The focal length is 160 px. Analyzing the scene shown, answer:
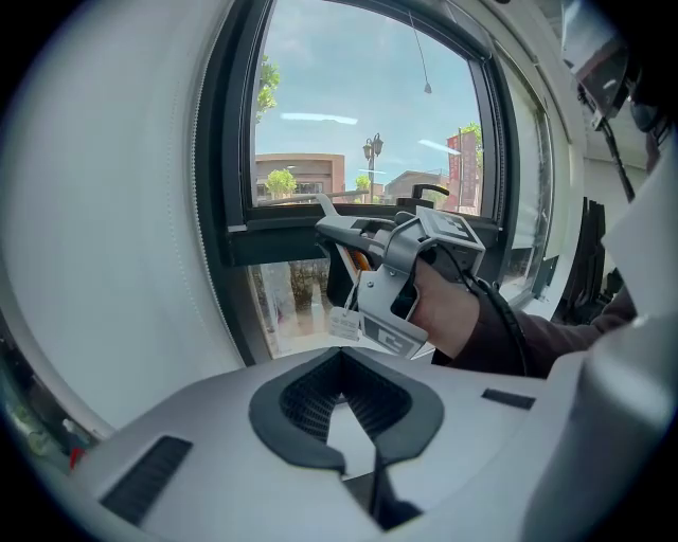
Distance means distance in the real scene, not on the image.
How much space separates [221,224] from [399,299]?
29.5 centimetres

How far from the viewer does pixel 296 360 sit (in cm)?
8.5

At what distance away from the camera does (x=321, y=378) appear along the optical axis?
0.08 meters

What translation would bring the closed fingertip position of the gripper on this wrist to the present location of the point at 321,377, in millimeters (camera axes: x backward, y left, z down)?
(29, 18, 9)

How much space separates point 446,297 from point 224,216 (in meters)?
0.34

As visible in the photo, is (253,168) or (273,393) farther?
(253,168)

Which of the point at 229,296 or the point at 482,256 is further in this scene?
the point at 229,296

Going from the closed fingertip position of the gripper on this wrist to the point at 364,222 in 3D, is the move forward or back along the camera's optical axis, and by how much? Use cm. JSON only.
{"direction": "forward", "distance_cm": 6.2}

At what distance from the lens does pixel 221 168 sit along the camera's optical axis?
0.678 feet

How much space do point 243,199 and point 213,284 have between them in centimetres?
16.1

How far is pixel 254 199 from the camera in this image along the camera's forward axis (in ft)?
0.90

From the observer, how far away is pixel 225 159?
7.92 inches

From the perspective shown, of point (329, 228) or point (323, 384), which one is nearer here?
point (323, 384)

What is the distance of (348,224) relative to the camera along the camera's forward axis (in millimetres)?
179

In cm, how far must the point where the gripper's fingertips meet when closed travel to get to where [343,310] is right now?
5.5

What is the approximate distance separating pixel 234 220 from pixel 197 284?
123 millimetres

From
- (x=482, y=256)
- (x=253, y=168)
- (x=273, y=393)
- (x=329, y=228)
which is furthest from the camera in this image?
(x=253, y=168)

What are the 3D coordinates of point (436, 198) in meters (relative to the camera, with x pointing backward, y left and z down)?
(-0.433, -0.312, -0.227)

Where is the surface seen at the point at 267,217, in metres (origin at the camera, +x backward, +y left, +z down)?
(-0.276, 0.132, -0.098)

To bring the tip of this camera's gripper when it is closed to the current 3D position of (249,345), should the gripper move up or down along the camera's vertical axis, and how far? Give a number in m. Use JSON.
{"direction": "down", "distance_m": 0.129}

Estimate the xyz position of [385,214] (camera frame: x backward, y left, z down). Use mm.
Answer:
(-328, -102, -121)

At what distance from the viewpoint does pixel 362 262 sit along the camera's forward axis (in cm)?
18.6

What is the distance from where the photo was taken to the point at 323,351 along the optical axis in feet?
0.31

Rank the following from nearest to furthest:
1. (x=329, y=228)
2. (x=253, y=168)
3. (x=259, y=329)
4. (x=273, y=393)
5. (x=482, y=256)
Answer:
(x=273, y=393), (x=482, y=256), (x=329, y=228), (x=253, y=168), (x=259, y=329)

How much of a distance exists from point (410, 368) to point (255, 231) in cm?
30.1

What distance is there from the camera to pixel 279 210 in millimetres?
278
